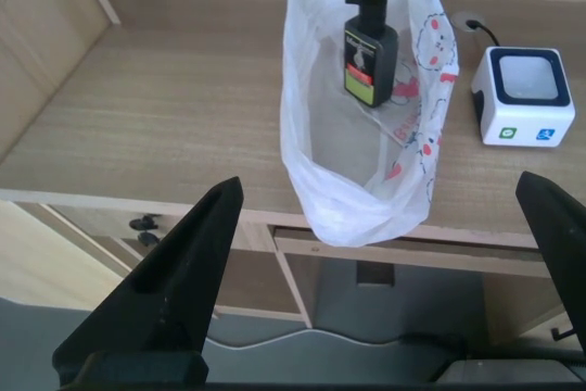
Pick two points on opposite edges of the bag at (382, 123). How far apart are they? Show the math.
Actual size ≈ 15.9 cm
Endpoints: (281, 123), (443, 123)
Size in pixels = 443 − 281 = 162 px
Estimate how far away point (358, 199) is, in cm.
31.0
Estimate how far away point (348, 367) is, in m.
0.953
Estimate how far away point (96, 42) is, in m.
0.556
